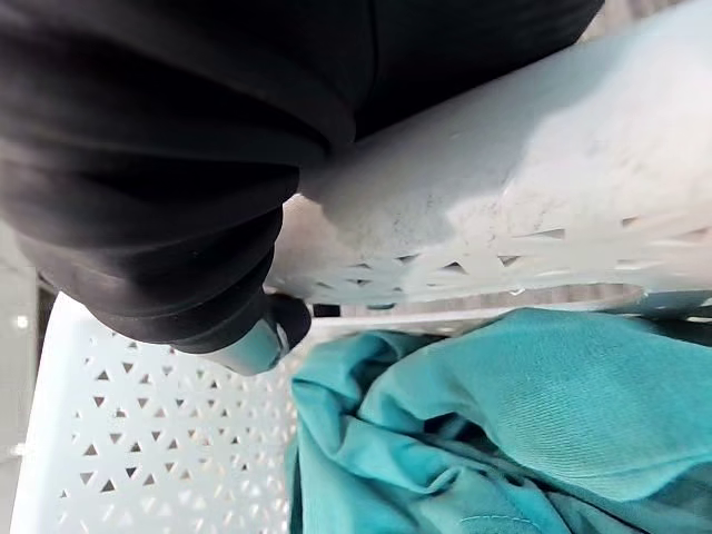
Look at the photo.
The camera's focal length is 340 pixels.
Of the point at 139,504 and the point at 623,464, the one nearer the lens is the point at 623,464.
In camera coordinates, the point at 405,174 has a depth of 6.9 cm.
The point at 134,396 is at a depth of 14.2 cm.
The point at 219,53 appears at a camera distance of 3.8 cm.
The straight-line distance between the point at 139,504 and the point at 405,174 is 17.3 cm.
Comparing the point at 233,475 with the point at 342,279, the object at greater depth is the point at 233,475.
Straight-line distance, the point at 219,53 to the point at 134,396: 14.9 cm.
